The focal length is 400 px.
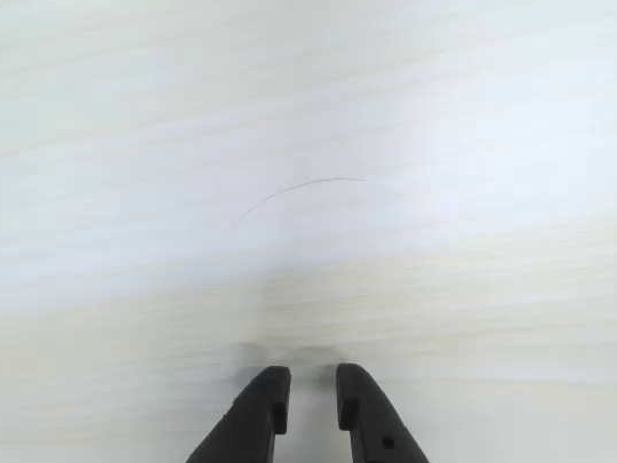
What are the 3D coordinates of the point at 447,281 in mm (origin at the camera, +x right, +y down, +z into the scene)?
(44, 16, 132)

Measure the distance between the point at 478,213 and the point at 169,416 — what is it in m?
0.123

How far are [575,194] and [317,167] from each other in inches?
3.08

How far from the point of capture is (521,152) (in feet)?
0.435

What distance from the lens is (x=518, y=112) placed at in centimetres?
13.3

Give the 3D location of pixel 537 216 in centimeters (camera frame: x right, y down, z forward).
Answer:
(7.0, -0.4, 13.2)

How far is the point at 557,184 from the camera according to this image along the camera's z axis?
0.132 m

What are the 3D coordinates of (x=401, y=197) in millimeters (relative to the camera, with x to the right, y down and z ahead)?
(30, -11, 133)

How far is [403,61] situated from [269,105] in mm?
44

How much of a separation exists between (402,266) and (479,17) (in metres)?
0.080

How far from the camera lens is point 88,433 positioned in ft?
0.435

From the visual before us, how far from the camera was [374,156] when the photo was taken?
0.133 metres

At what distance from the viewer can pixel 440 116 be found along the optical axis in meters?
0.133

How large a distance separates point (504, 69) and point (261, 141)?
0.254 ft

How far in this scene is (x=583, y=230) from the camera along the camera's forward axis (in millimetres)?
131

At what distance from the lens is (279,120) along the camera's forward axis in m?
0.134

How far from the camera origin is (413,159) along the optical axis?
0.133 meters

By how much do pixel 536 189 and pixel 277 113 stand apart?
0.276 feet
